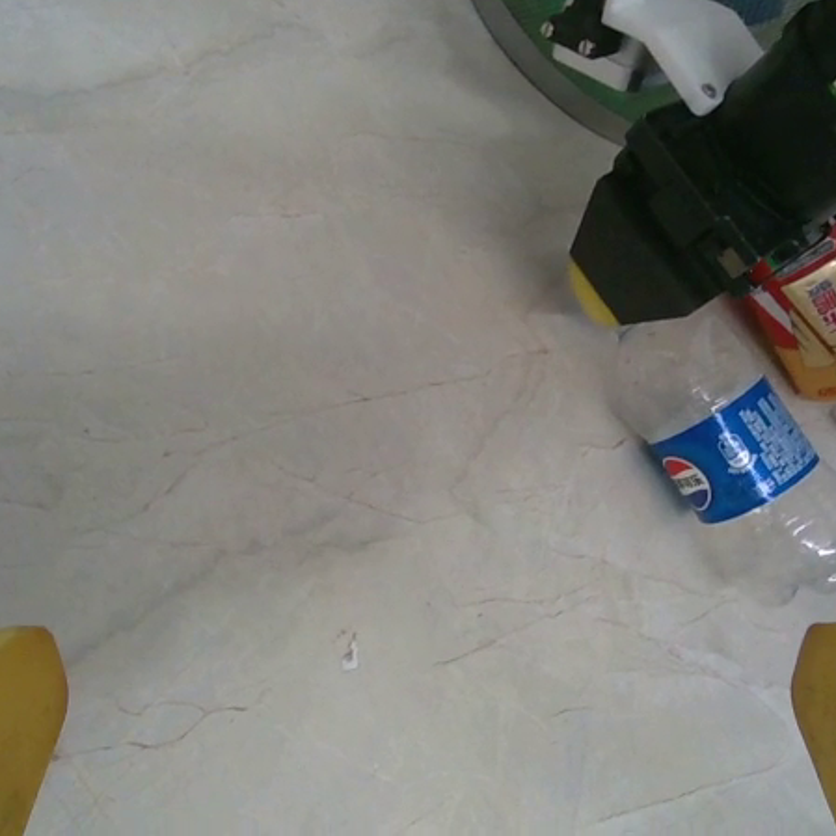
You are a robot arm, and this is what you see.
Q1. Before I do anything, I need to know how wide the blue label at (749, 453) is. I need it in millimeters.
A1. Around 54 mm across.

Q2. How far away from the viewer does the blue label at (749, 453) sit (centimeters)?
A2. Close to 29.1 cm.

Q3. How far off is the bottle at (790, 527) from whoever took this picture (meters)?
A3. Looks like 0.293 m.

